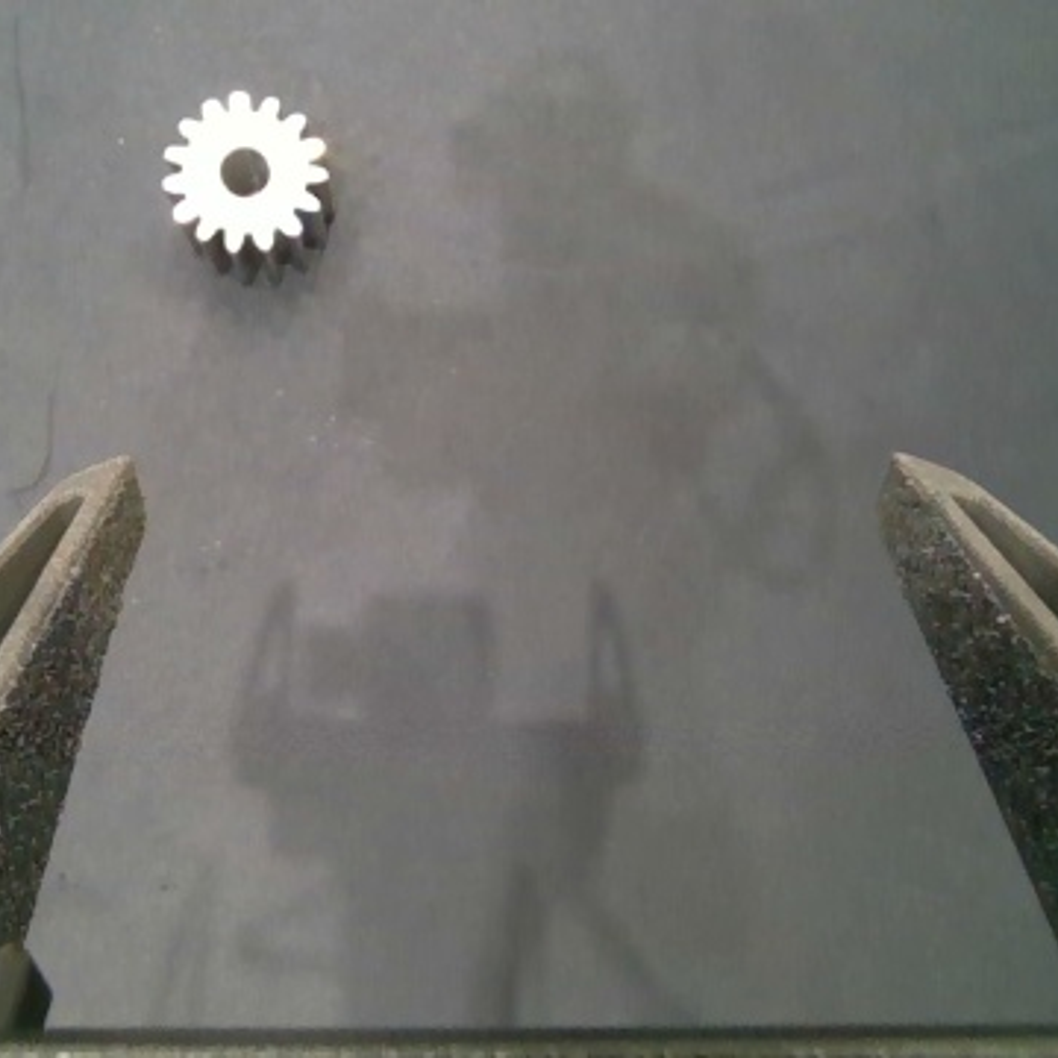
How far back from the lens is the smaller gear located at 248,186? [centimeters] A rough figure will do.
30
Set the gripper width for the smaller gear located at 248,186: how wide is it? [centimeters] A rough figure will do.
5
